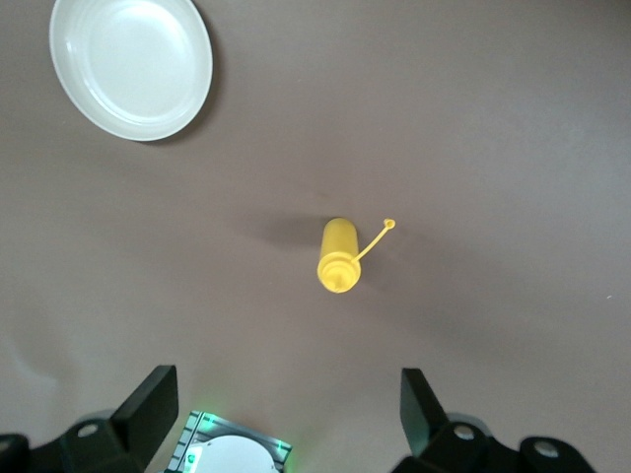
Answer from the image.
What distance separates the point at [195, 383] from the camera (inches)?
About 26.0 inches.

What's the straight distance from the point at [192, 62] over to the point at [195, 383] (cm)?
I'd say 51.2 centimetres.

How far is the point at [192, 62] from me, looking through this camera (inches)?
Close to 18.7 inches.

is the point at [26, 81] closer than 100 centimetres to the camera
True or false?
True.

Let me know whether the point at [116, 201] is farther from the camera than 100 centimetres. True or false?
False.

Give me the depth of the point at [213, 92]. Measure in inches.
I'd say 19.4 inches.

